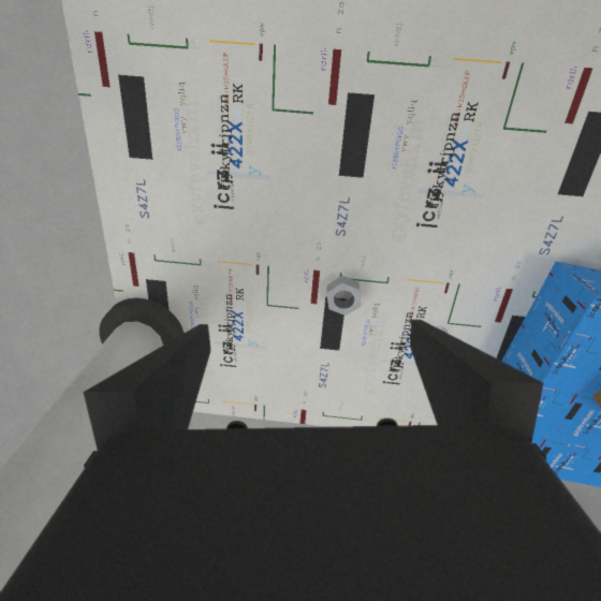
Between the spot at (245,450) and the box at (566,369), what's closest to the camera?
the spot at (245,450)
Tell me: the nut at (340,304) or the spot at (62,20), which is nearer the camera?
the nut at (340,304)
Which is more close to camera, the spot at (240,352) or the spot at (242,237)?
the spot at (242,237)
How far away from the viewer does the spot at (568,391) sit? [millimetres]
377mm
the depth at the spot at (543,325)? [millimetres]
390mm
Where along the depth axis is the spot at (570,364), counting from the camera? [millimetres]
363mm
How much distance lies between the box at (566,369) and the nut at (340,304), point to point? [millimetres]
208mm
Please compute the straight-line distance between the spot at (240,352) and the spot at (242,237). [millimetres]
140mm
